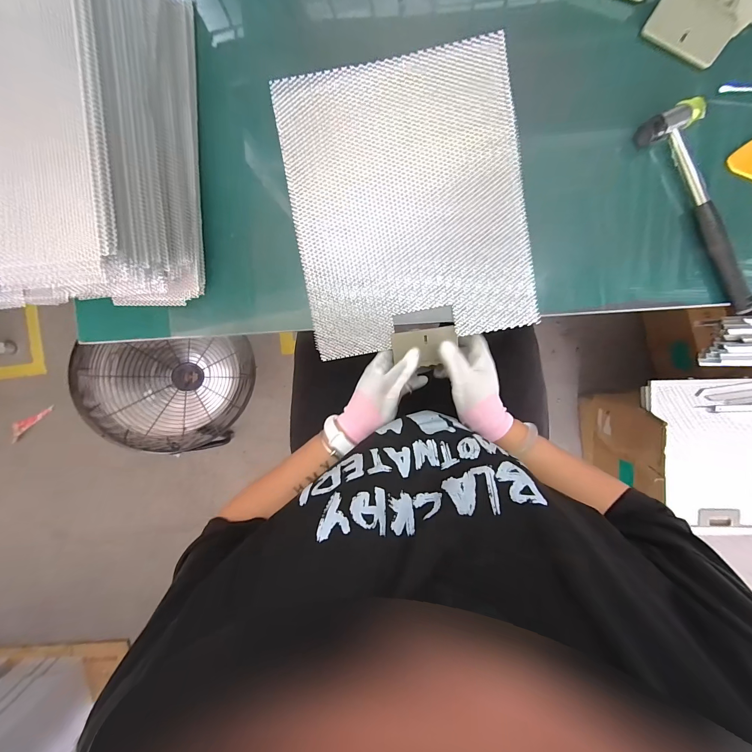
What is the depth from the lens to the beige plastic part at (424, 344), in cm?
41.7
